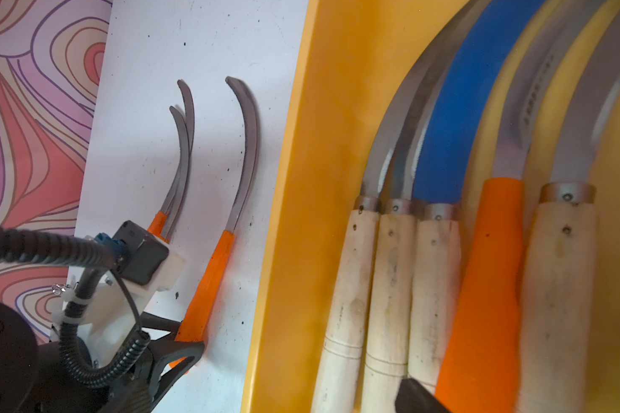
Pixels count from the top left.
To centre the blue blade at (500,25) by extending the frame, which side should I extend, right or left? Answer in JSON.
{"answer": "right"}
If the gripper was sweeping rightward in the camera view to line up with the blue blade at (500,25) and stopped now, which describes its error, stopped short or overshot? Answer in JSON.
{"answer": "stopped short"}
